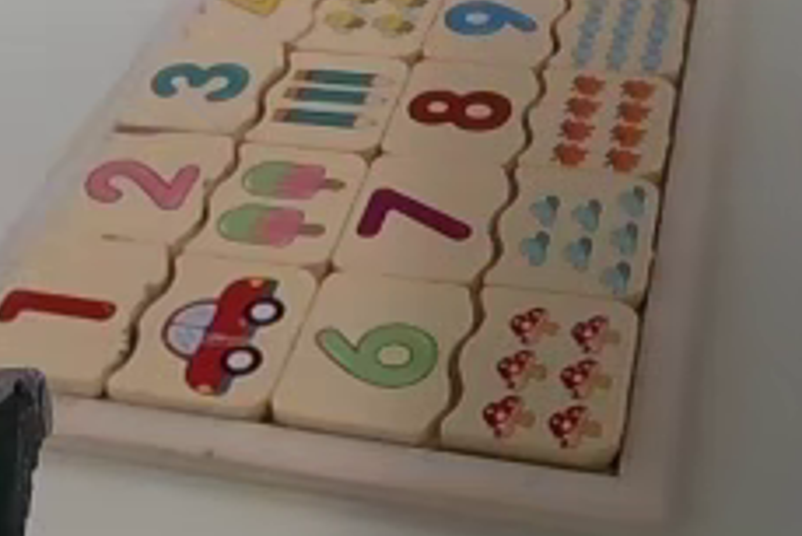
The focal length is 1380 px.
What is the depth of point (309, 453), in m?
0.22
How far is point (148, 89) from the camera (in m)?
0.30
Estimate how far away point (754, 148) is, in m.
0.27
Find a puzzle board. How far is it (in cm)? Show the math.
Position in the image: (369, 239)
Endpoints: (71, 150), (703, 232)
Apparent size = sqrt((703 - 71)^2 + (232 - 150)^2) = 637 px
Physical size ≈ 12.6 cm
Distance from the camera = focal length * physical size / apparent size = 1380 * 12.6 / 637 = 27.3 cm
